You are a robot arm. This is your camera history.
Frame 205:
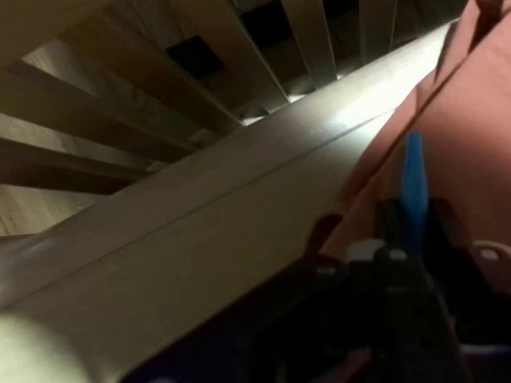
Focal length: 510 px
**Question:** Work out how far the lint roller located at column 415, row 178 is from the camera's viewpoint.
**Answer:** 15.3cm.

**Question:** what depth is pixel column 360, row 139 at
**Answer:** 23.4cm.

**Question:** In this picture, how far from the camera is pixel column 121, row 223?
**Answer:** 25.6cm.

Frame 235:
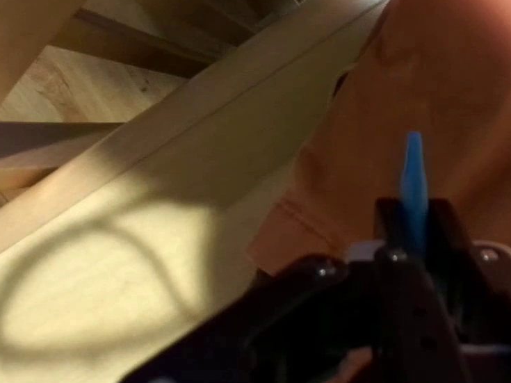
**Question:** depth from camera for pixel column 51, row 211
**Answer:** 34.8cm.

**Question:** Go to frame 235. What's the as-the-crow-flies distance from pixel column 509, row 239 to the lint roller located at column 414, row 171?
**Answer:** 11.7cm.

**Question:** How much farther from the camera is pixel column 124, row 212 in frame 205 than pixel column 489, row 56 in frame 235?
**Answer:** 3.7cm.

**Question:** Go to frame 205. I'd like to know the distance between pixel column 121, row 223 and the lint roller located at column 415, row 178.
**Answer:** 15.4cm.

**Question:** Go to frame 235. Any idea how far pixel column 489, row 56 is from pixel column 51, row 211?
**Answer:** 27.9cm.

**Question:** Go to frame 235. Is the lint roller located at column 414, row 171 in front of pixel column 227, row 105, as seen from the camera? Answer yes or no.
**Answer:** Yes.

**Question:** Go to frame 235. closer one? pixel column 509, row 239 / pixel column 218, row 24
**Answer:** Pixel column 509, row 239.

